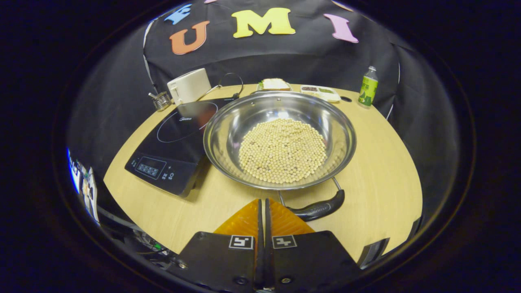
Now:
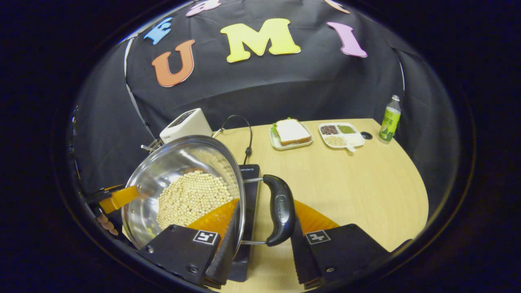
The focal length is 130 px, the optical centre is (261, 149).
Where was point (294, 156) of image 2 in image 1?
hidden
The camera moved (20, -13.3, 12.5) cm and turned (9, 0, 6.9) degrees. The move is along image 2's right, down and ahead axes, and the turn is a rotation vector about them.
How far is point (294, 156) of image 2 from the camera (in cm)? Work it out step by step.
In image 1: hidden, so can't triangulate
Depth ≈ 37.2 cm
